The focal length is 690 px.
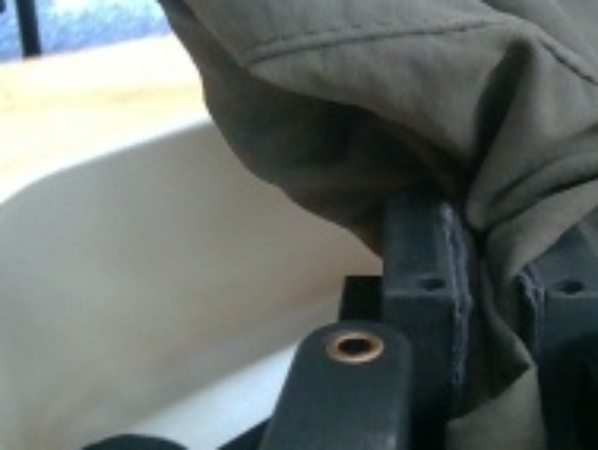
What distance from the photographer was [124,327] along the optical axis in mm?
212

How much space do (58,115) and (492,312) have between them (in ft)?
0.824

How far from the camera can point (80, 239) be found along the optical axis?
0.586 feet

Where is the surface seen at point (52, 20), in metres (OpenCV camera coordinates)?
(-0.421, -0.355, 1.266)

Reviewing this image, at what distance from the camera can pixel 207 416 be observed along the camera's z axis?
0.747 feet

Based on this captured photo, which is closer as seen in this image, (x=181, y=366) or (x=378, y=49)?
(x=378, y=49)

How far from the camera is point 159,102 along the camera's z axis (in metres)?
0.316

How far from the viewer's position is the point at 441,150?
0.347 ft

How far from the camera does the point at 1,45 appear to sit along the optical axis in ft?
4.002

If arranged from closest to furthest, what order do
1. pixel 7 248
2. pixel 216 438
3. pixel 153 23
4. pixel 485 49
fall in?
pixel 485 49 → pixel 7 248 → pixel 216 438 → pixel 153 23

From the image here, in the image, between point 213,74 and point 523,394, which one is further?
point 213,74

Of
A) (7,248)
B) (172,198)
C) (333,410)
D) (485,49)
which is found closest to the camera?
(333,410)

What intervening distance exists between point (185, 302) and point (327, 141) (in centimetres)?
12.0

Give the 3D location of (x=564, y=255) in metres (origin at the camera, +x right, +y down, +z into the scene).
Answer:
(0.036, 0.004, 0.088)

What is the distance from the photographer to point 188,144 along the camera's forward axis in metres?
0.181

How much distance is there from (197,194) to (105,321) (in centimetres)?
4.6

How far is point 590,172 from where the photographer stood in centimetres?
9.3

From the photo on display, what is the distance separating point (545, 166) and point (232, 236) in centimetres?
13.1

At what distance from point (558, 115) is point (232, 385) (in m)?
0.169

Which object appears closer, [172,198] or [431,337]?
[431,337]

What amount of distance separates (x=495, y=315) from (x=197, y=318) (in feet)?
0.505

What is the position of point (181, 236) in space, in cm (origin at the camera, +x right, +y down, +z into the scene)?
(-3.2, 0.3, 20.1)

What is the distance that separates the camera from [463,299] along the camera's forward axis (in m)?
0.083
